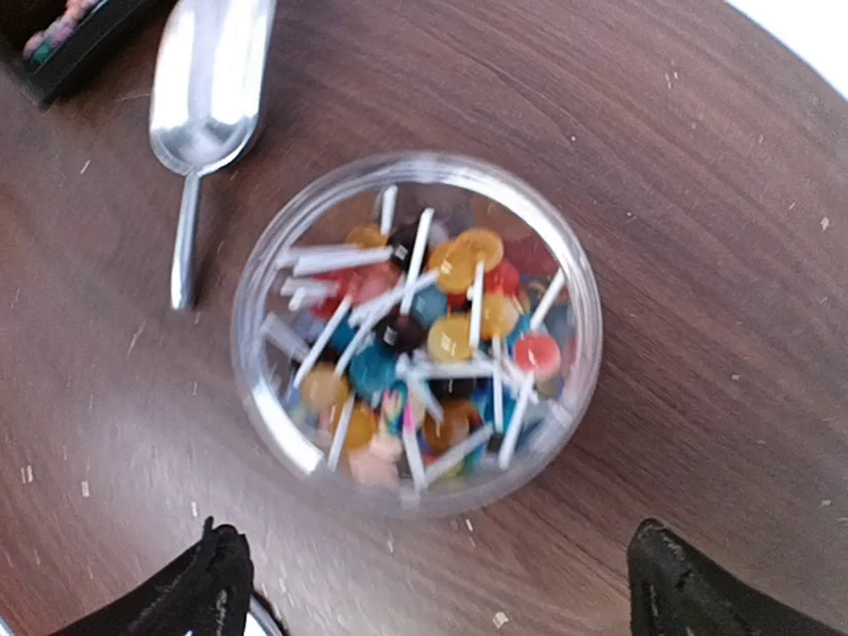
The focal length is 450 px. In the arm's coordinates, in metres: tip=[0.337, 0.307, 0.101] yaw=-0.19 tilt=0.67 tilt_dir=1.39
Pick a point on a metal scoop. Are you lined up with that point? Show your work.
Metal scoop: pixel (210, 66)
Where the gripper would land, going straight down: (439, 498)
Gap right in the picture ≈ -0.105 m
Gap up in the picture ≈ 0.191 m
Picture right, in the arm's axes = (cos(yaw), sin(yaw)) = (cos(-0.19), sin(-0.19)) = (0.982, -0.189)
Picture up, in the arm's axes = (-sin(yaw), cos(yaw)) = (0.189, 0.982)
Move = gap right × picture right + gap up × picture up = -0.105 × (0.982, -0.189) + 0.191 × (0.189, 0.982) = (-0.067, 0.207) m
Goal = tip + move = (0.337, 0.307) + (-0.067, 0.207) = (0.270, 0.514) m
Distance to move = √((-0.067)² + 0.207²) = 0.218 m
Lined up (within 0.02 m)? 0.218 ≥ 0.02, so no
